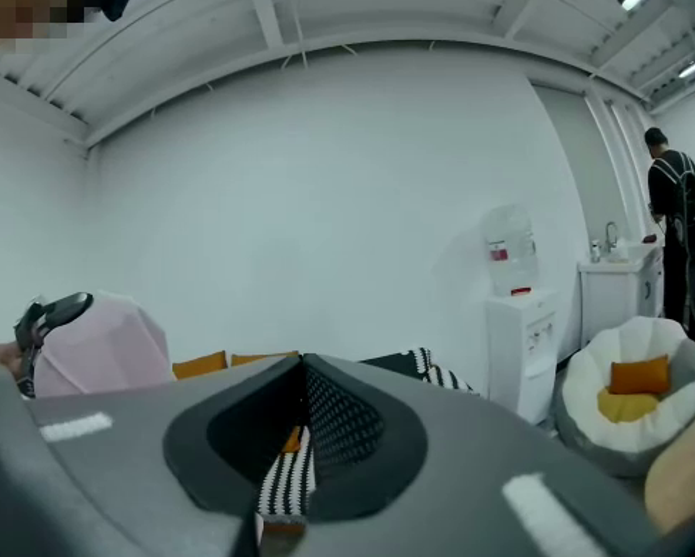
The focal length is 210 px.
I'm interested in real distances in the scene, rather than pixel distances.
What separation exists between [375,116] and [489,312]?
1.622 m

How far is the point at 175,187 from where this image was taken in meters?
1.307

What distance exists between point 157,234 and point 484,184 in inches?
102.56

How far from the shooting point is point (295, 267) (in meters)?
1.392

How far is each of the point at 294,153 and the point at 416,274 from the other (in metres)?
1.212

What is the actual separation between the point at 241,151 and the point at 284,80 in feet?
2.548

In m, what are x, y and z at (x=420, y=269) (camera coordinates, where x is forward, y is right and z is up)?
(1.432, 0.487, 0.052)

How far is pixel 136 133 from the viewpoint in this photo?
4.060 ft

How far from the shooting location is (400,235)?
1.424m

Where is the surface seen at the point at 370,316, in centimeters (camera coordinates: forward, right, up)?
(142.3, 15.5, -25.1)

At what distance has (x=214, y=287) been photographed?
135.2cm

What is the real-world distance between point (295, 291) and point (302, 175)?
2.663 feet

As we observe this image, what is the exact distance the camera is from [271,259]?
4.529 feet

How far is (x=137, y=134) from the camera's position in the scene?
124.0 cm

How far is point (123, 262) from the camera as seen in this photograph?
126.7 cm

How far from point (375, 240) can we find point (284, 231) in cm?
61.6

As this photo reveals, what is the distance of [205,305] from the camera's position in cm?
134.7

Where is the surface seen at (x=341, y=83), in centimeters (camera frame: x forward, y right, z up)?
(136.9, 1.9, 158.5)
